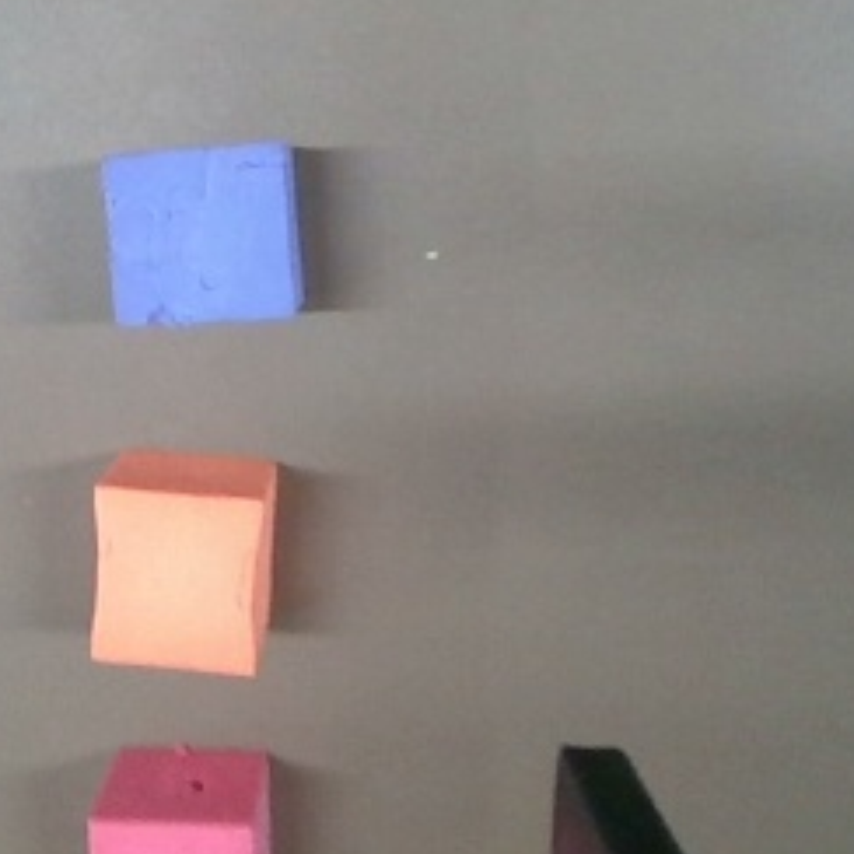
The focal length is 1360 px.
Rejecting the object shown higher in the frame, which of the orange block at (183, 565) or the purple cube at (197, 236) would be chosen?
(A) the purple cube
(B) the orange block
B
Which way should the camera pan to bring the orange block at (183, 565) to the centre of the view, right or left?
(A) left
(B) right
A
